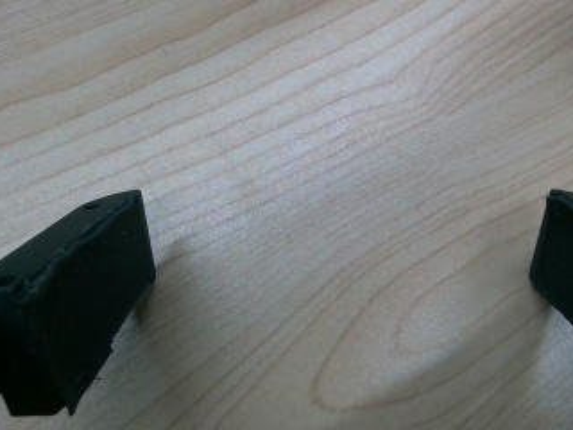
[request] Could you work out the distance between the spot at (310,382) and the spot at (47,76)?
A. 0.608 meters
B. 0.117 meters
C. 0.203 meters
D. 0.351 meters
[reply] B
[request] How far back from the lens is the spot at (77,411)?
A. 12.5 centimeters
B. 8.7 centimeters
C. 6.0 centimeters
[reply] B
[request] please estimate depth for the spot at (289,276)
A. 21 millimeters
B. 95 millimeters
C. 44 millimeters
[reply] B
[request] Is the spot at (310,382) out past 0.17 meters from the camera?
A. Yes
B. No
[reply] B
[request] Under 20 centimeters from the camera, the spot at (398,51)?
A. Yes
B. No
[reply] A
